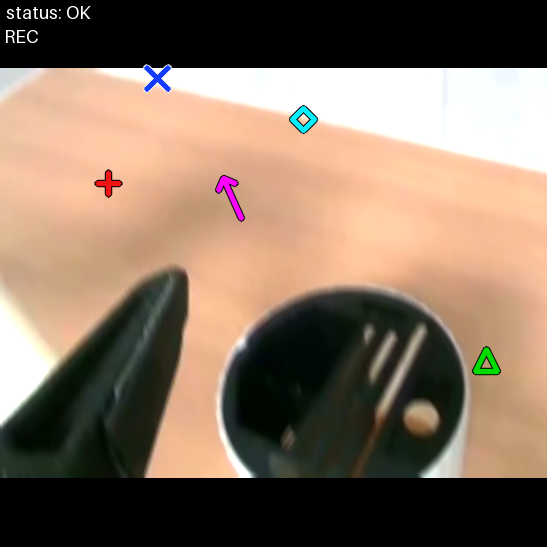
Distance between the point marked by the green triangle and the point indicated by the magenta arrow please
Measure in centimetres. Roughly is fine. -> Approximately 48 centimetres
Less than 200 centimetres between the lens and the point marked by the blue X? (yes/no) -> Yes
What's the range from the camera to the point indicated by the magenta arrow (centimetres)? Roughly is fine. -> Approximately 85 centimetres
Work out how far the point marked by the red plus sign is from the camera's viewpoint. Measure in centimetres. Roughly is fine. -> Approximately 91 centimetres
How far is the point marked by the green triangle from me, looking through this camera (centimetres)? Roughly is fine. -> Approximately 53 centimetres
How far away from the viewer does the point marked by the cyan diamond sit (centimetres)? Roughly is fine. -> Approximately 85 centimetres
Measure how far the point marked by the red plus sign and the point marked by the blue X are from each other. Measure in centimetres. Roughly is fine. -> Approximately 23 centimetres
